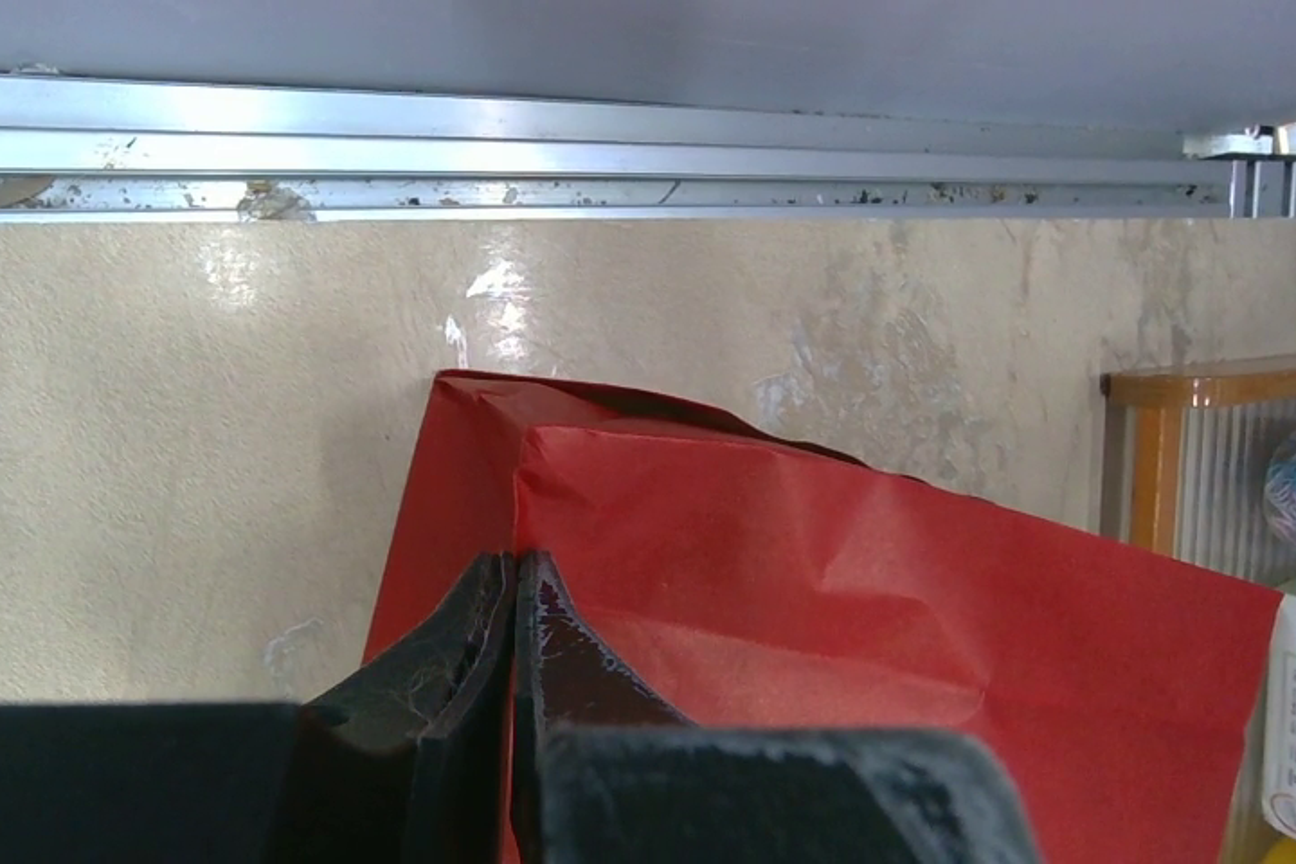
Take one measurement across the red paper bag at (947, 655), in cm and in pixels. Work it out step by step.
Actual size ≈ 23.5 cm
Edge pixels: (405, 492), (1243, 744)
Apparent size = √((1243 - 405)² + (744 - 492)²) = 875 px
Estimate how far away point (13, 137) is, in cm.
18.6
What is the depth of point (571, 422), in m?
0.172
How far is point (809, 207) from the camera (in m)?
0.275
